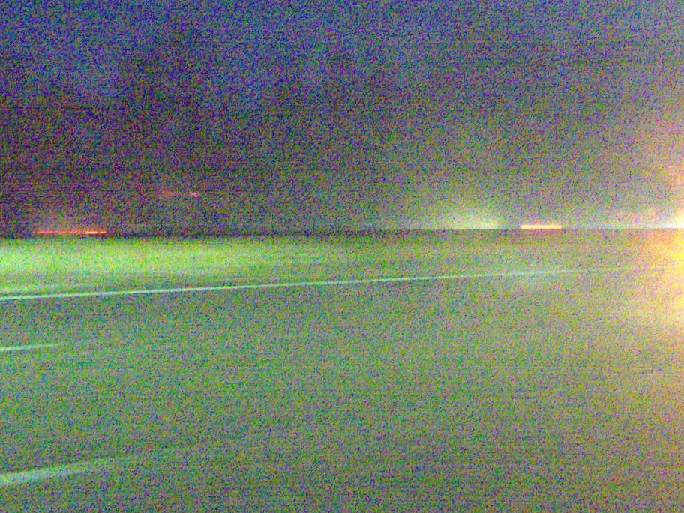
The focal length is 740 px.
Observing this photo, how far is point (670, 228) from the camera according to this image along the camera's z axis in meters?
19.3

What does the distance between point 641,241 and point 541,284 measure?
7.20 meters

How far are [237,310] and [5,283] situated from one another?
14.2 feet

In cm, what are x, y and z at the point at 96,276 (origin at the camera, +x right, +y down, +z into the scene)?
(-397, 29, 1244)

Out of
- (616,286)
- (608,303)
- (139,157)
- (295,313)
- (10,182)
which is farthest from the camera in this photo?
(139,157)

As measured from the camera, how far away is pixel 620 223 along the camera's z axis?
22141 millimetres

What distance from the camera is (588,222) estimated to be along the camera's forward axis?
70.4 ft

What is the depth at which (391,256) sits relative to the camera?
15152 millimetres

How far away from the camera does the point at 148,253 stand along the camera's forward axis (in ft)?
42.7

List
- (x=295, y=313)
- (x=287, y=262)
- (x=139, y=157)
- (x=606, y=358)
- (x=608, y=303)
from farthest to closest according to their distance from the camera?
(x=139, y=157) > (x=287, y=262) > (x=608, y=303) > (x=295, y=313) > (x=606, y=358)

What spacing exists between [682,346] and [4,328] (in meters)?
7.20

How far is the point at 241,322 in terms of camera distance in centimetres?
873

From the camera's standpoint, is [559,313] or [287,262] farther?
[287,262]

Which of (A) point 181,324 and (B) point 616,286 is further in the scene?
(B) point 616,286

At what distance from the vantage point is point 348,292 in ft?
37.5

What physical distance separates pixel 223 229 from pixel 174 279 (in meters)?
3.66

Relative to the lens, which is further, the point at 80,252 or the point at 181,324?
the point at 80,252

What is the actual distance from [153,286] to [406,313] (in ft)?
15.4

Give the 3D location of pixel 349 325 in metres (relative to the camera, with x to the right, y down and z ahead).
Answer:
(0.11, 0.76, 8.62)

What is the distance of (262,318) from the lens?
9088 millimetres

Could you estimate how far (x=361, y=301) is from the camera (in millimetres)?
10378

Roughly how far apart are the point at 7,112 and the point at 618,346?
118 feet

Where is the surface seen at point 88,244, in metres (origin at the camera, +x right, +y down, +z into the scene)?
(-4.19, -0.21, 12.66)
